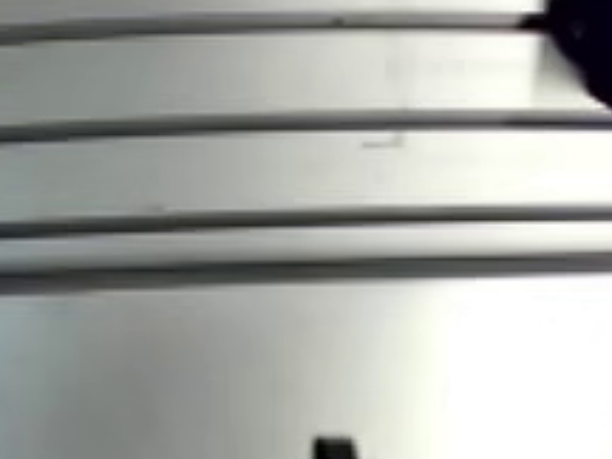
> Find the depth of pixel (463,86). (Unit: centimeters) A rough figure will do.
54
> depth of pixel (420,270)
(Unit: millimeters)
562
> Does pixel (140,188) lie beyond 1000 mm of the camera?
Nope
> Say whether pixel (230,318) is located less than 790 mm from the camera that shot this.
Yep
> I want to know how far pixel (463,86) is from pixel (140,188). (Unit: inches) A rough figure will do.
7
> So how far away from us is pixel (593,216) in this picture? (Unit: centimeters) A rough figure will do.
57
